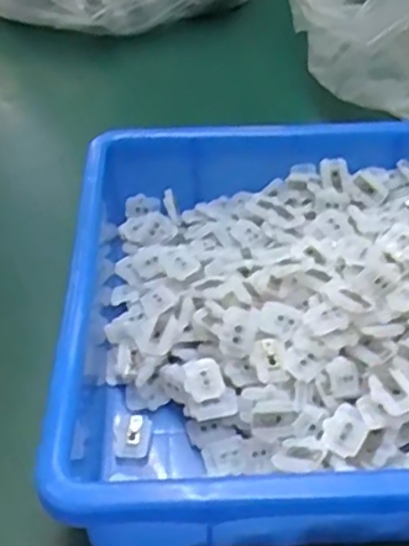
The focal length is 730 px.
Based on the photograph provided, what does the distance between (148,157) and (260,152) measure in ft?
0.224

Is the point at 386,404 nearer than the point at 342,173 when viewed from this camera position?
Yes

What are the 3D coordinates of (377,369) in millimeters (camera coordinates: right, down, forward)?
(76, 42, 323)

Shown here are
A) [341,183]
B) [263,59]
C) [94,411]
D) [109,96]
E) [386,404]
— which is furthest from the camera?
[263,59]

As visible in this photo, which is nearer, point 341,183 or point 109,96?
point 341,183

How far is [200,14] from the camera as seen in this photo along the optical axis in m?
0.694

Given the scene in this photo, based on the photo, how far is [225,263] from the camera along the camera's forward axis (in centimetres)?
39.2

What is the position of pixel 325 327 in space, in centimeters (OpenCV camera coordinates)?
(5.4, 2.5, 32.9)

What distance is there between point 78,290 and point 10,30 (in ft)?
1.533

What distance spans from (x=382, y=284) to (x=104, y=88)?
0.376m

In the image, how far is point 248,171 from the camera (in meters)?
0.453

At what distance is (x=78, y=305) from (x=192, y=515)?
4.15 inches

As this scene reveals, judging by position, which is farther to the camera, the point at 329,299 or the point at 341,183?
the point at 341,183

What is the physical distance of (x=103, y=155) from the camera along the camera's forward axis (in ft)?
1.389

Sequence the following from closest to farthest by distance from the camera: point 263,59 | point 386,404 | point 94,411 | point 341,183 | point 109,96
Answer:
point 386,404
point 94,411
point 341,183
point 109,96
point 263,59

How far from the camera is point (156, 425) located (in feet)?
1.162

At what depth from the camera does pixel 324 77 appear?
0.550 metres

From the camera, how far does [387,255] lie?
1.184 ft

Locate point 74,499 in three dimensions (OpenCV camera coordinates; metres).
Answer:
(-0.046, 0.081, 0.265)

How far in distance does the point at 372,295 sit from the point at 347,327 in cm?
2.0

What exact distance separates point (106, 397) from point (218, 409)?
0.211 ft

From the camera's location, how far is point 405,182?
440mm

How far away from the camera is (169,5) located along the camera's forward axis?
2.194ft
